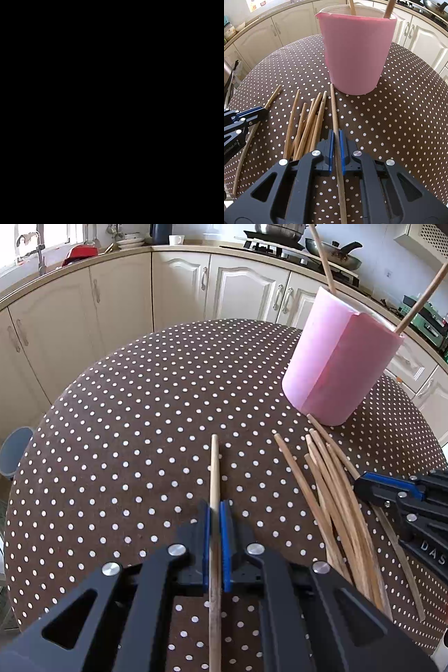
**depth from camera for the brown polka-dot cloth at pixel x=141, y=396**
6.8 in

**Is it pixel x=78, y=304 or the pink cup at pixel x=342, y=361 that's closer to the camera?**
the pink cup at pixel x=342, y=361

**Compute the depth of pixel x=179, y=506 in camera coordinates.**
5.2 in

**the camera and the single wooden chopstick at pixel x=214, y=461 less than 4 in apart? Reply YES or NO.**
NO

